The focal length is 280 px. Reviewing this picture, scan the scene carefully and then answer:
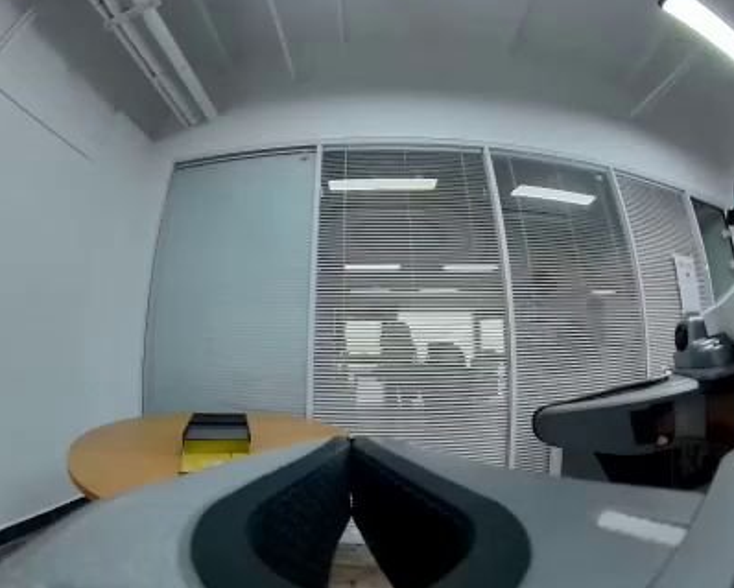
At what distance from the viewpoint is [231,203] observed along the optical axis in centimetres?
171.7

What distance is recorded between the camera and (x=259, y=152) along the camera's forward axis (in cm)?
179.9

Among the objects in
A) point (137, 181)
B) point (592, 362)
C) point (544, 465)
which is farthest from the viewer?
point (137, 181)

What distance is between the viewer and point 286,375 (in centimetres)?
146.4

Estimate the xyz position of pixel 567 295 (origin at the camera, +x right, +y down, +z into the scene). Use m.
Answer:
(1.274, 0.004, 1.578)

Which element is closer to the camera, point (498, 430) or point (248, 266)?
point (498, 430)

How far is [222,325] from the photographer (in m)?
1.53

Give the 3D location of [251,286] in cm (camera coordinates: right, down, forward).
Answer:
(-68.7, -4.7, 158.1)

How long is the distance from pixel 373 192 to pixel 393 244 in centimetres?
38.0

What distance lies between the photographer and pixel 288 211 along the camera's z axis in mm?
1695

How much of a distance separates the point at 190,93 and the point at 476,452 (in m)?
3.05

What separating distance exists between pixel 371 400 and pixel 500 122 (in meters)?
2.20

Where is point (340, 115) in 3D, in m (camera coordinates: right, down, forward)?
(-0.186, -1.335, 1.872)

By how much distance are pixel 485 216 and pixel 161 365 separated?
227.6 cm

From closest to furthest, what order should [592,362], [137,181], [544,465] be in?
[544,465], [592,362], [137,181]

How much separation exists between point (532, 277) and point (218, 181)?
7.207 feet

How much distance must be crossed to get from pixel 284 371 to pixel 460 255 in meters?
1.22

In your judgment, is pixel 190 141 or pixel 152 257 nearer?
pixel 152 257

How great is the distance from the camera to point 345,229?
1666mm

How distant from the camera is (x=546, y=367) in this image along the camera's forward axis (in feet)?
4.85

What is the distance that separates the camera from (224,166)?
1.79m

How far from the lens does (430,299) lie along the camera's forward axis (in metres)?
1.57

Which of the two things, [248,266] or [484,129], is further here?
[484,129]
